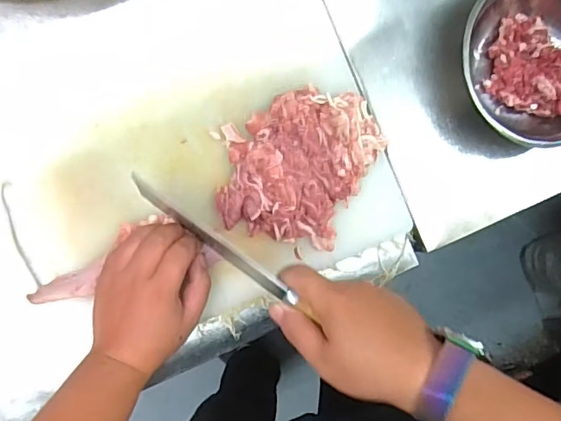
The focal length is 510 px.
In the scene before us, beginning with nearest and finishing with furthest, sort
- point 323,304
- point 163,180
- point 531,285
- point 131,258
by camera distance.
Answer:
point 323,304 → point 131,258 → point 163,180 → point 531,285

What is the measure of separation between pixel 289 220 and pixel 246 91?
14.0 cm

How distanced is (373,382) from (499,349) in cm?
123.8

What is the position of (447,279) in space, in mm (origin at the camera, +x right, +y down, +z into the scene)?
(449, 186, 1362)

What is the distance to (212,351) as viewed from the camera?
0.527 metres

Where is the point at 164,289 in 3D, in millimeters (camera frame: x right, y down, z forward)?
(-102, 69, 441)

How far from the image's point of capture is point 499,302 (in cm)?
139.7

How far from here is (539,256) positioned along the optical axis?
52.57 inches

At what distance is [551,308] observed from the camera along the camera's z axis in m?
1.366

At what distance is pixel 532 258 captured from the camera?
53.06 inches

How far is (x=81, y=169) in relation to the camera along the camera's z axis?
486mm

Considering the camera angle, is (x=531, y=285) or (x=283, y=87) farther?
(x=531, y=285)

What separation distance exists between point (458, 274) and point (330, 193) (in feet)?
3.221

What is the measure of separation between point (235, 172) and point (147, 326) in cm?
16.9

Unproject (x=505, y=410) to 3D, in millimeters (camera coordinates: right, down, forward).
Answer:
(144, 128, 324)

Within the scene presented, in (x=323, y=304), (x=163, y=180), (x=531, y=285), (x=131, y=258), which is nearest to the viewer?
(x=323, y=304)

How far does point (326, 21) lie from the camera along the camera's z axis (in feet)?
1.745

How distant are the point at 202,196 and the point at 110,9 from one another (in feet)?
0.709

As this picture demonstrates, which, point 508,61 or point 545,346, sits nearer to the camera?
point 508,61

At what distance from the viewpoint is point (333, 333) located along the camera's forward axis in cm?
37.4

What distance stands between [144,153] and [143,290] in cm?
13.9

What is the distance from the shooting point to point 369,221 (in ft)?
1.729

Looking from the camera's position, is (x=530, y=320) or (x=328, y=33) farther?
(x=530, y=320)
